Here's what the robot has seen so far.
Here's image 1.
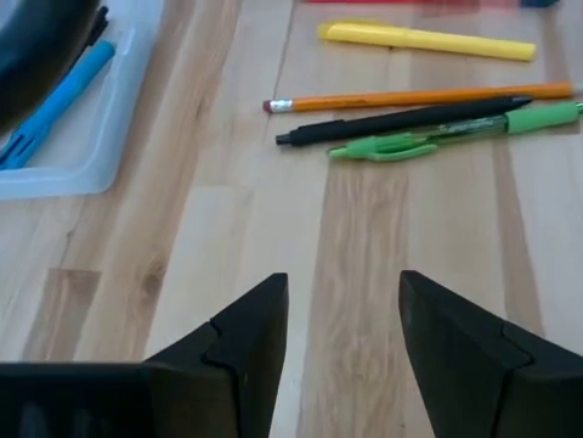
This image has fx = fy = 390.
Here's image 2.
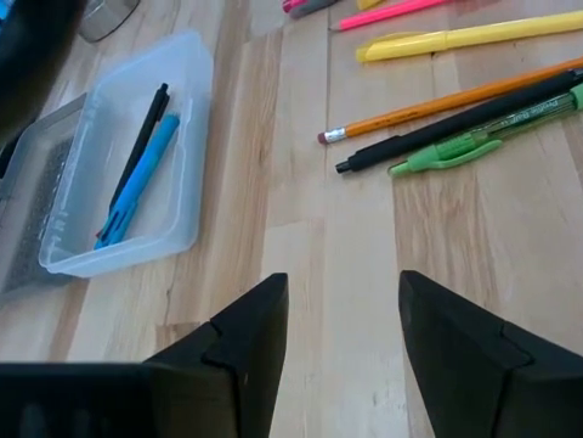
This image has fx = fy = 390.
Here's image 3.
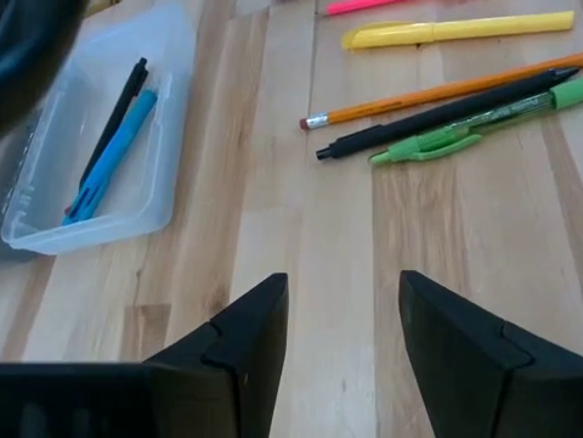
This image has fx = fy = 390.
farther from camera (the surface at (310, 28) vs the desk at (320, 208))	the surface at (310, 28)
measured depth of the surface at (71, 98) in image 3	376mm
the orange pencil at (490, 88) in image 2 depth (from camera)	218mm
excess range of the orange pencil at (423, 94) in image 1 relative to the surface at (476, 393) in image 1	167mm
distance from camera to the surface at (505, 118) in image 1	207mm
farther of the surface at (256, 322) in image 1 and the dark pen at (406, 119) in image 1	the dark pen at (406, 119) in image 1
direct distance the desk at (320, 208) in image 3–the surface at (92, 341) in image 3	179mm
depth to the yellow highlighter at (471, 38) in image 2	238mm
